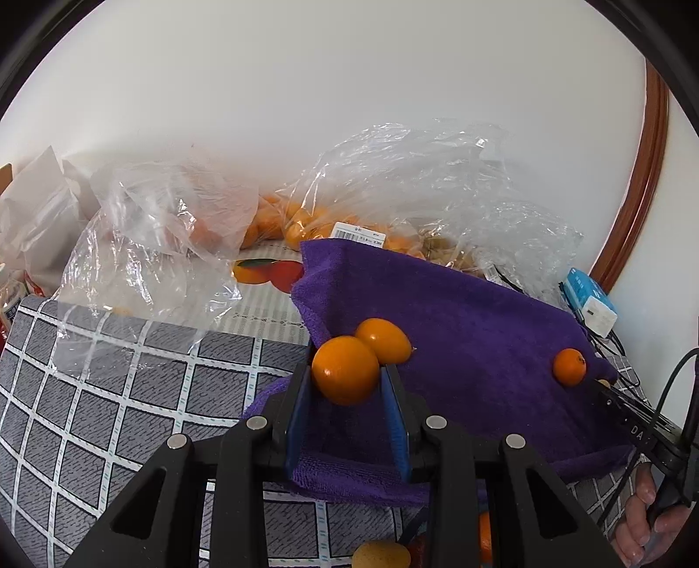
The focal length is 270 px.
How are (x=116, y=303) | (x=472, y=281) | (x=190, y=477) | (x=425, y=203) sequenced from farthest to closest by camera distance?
(x=425, y=203) → (x=472, y=281) → (x=116, y=303) → (x=190, y=477)

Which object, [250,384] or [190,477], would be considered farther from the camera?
[250,384]

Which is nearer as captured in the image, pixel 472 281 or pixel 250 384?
pixel 250 384

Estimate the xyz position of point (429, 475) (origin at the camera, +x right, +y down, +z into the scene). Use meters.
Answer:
(0.024, 0.049, 0.062)

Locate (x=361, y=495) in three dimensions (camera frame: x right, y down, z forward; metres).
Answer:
(0.008, 0.094, 0.107)

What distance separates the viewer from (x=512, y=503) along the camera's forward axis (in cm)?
4.1

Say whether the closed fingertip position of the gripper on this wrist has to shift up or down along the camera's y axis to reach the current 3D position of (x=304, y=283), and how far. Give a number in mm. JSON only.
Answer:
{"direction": "up", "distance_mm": 49}

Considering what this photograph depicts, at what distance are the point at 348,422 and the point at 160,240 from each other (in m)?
0.20

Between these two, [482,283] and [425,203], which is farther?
[425,203]

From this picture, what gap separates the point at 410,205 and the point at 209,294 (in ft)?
0.84

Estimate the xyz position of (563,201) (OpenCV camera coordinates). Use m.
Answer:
(0.410, -0.191, 0.353)

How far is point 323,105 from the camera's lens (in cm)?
27.1

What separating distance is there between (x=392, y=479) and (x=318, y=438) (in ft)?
0.15

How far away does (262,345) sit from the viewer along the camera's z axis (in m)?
0.18

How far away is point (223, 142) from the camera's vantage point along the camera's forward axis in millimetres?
286

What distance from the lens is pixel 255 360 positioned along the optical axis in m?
0.17

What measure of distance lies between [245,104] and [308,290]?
27.7 centimetres

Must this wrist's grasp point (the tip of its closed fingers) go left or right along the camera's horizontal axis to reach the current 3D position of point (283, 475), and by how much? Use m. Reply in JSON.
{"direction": "left", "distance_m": 0.017}

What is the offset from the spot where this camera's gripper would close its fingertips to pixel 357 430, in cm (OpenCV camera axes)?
(0.7, 4.0, 1.5)

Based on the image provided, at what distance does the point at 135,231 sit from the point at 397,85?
13.33 inches

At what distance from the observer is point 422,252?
30.7 centimetres

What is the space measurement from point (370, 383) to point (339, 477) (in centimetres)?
4.5

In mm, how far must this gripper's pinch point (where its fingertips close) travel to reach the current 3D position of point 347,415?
39

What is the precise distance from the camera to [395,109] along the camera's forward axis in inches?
10.90

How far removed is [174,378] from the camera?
139 mm

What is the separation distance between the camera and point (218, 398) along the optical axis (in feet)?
0.46

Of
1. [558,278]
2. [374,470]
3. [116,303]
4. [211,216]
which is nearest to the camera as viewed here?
[374,470]
